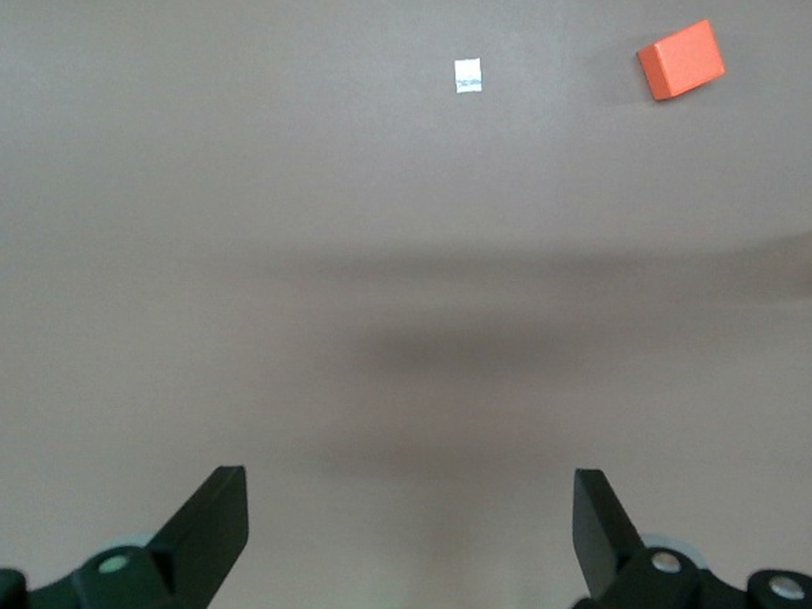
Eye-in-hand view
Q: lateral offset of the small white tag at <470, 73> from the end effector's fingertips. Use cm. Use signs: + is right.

3.2

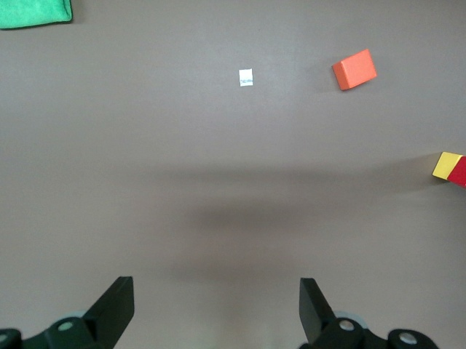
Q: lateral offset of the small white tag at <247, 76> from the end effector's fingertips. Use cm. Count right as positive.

3.2

